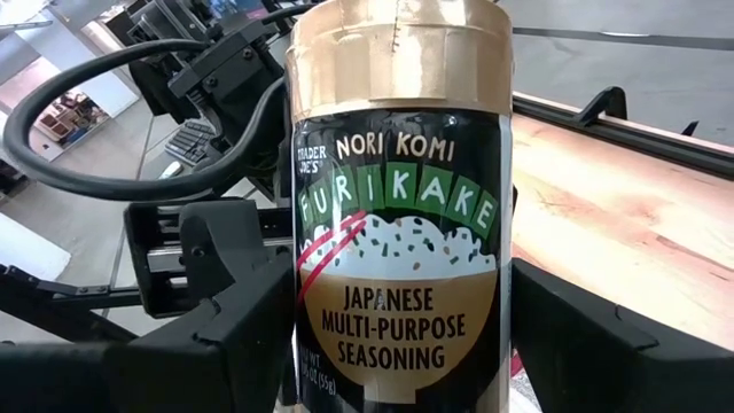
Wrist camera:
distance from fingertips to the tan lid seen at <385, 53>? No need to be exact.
It's 6 centimeters.

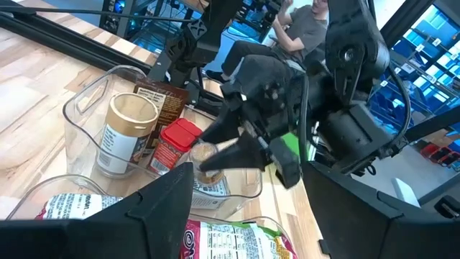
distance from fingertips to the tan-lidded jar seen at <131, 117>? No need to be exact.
It's 23 centimeters.

